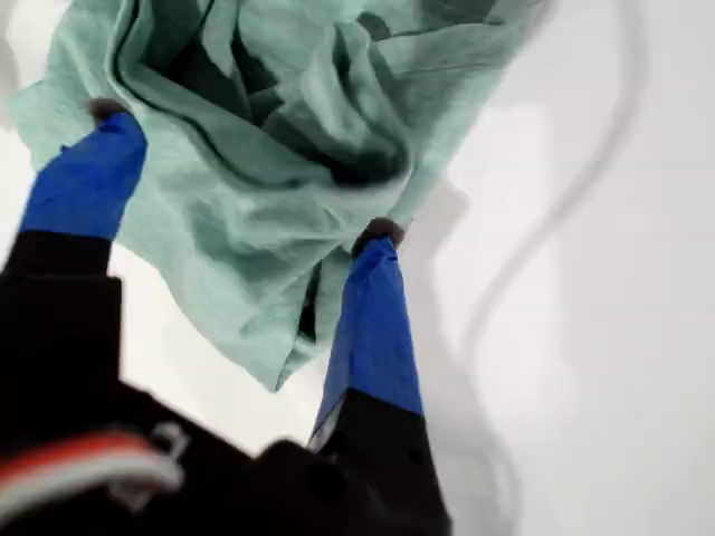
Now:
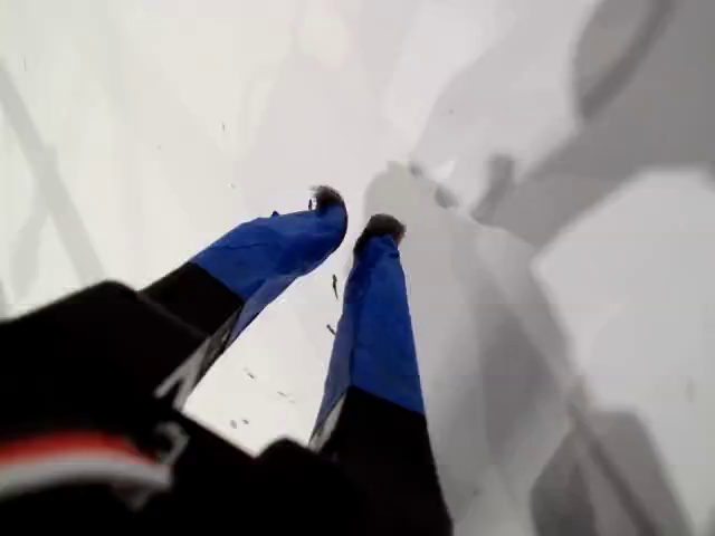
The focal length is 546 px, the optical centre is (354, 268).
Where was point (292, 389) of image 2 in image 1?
out of view
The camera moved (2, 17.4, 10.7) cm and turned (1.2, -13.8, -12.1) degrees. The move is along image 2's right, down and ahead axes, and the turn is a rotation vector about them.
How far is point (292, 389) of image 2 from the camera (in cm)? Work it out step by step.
In image 1: out of view, so can't triangulate
Depth ≈ 22.4 cm
